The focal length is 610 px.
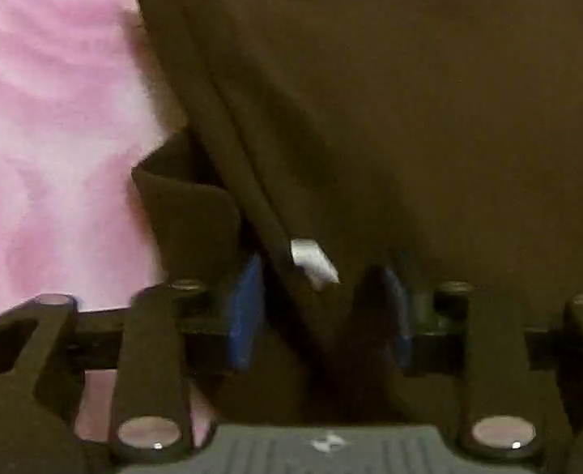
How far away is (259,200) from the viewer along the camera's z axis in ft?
0.54

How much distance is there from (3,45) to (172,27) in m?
0.06

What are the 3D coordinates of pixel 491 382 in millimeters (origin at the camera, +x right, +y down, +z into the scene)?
(25, 20, 74)

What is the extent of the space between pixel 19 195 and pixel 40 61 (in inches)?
1.77

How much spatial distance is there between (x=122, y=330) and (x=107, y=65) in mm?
114

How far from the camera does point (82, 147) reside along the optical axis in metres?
0.17

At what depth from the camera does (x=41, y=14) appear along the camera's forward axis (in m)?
0.17

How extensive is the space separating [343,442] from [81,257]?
0.368ft

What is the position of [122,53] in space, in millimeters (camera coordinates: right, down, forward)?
(-56, -58, 186)

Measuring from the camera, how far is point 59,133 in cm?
16.7

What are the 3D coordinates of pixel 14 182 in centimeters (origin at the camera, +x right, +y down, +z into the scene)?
(-7.7, -1.2, 15.5)

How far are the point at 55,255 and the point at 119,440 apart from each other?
3.91 inches

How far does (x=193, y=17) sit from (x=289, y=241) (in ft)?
0.25

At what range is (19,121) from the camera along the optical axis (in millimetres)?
161

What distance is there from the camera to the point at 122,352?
86mm

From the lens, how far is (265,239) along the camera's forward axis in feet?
0.52

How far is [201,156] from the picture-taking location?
17.2cm

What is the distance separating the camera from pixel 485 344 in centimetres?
8.4
